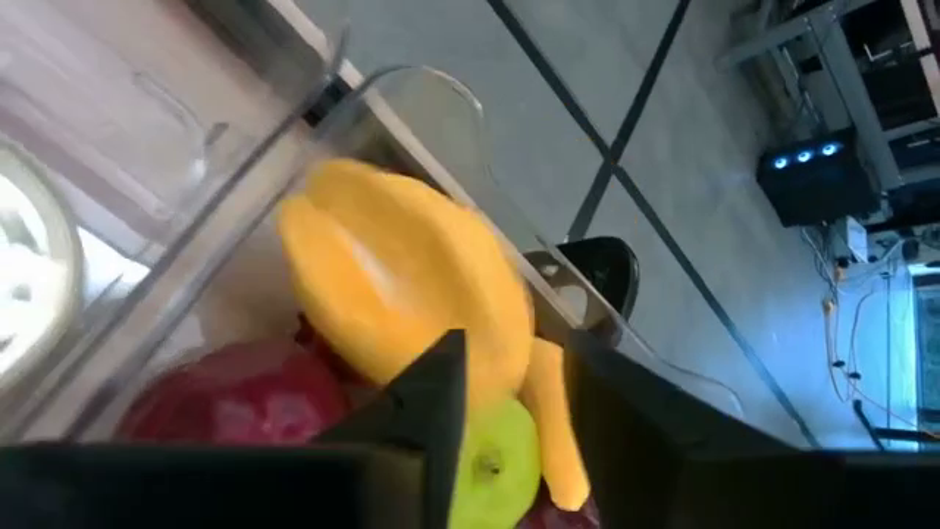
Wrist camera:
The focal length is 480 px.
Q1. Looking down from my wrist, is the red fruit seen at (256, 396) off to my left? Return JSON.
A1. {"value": true}

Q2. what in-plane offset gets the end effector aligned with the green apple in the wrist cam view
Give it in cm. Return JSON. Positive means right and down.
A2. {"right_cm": 0.0, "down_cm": 7.9}

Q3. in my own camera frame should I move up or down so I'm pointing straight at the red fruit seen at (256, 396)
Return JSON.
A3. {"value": "down"}

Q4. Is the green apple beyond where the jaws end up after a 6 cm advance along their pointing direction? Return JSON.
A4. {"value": false}

